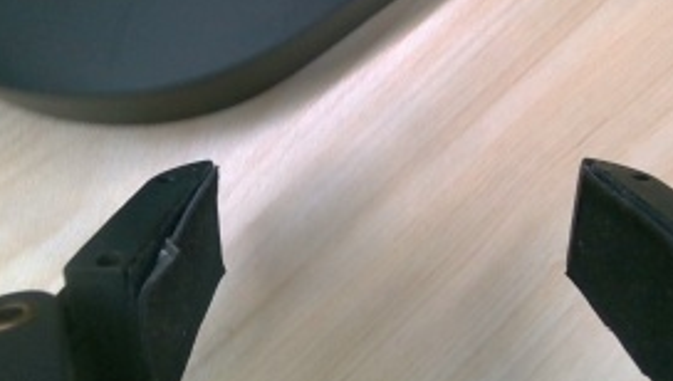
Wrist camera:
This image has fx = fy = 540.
> Compare the spot at pixel 444,68 with the spot at pixel 157,327: which one is closer to the camera?
The spot at pixel 157,327, by the look of it.
> What depth does the camera see the spot at pixel 520,40 at?
Depth: 15.3 cm.
> Tell me the distance from the viewpoint to the spot at pixel 592,352.
14.7 cm, roughly.
> Tell me how far into the scene the spot at pixel 72,35 sits, measured from the camera.
About 14.2 cm.
> Give me the range from the camera to the spot at pixel 25,233.
Roughly 13.8 cm.
> How much distance separates the camera from the spot at pixel 456,171?
Looks like 14.8 cm.
